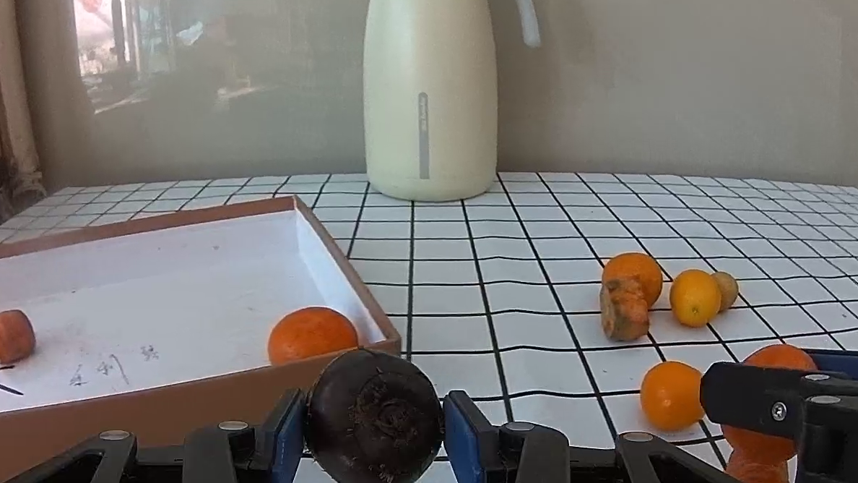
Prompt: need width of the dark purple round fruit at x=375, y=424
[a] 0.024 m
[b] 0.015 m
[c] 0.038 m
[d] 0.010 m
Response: [c] 0.038 m

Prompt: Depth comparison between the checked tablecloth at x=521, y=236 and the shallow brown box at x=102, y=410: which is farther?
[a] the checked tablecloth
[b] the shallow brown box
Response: [a] the checked tablecloth

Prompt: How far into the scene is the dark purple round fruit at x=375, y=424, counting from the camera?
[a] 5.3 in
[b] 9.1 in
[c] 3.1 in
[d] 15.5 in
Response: [a] 5.3 in

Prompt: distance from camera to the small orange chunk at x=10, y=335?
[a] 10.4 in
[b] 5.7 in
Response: [a] 10.4 in

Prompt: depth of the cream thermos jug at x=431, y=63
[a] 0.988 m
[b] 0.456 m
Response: [b] 0.456 m

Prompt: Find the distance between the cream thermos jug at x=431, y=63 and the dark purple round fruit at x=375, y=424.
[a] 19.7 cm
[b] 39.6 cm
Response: [b] 39.6 cm

